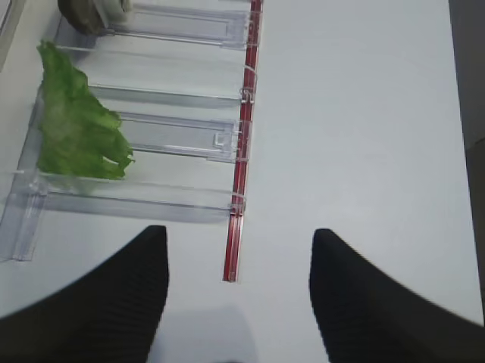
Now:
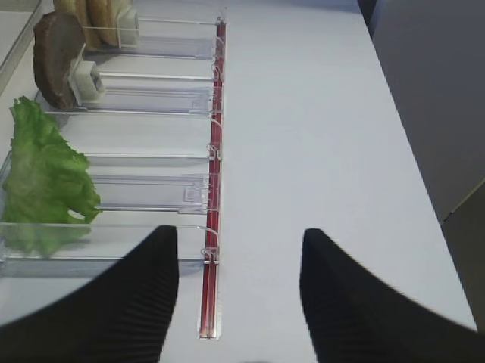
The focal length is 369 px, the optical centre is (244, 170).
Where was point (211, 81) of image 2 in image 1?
[249, 1]
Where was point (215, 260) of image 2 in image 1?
[241, 212]
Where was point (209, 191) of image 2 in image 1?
[239, 140]
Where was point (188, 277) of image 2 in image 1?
[214, 224]
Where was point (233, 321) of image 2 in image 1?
[254, 269]
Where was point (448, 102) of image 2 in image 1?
out of view
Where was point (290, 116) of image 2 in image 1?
[333, 53]
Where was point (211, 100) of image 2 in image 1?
[247, 28]
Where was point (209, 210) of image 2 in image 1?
[238, 160]
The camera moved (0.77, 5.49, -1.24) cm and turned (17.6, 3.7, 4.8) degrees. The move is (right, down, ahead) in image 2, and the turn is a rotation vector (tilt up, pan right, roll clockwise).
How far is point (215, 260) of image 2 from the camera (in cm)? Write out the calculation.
Same point in image 1: (241, 212)
Lens distortion: small
Without the rotation = (241, 212) rotated by (-17.6, -3.7, -4.8) degrees = (225, 336)
Shift in y = 336 - 260 = 76 px
Pixels from centre = 336 - 170 = 166 px
Depth = (focal length * move down - pixels from centre * move ahead) / shift = (369 * 5.49 - 166 * (-1.24)) / 76 = (2025.81 - (-205.84)) / 76 = 2231.65 / 76 = 29.4 cm
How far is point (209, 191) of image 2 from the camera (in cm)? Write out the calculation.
Same point in image 1: (239, 140)
Lens distortion: small
Without the rotation = (239, 140) rotated by (-17.6, -3.7, -4.8) degrees = (217, 256)
Shift in y = 256 - 191 = 65 px
Pixels from centre = 256 - 170 = 86 px
Depth = (focal length * move down - pixels from centre * move ahead) / shift = (369 * 5.49 - 86 * (-1.24)) / 65 = (2025.81 - (-106.64)) / 65 = 2132.45 / 65 = 32.8 cm
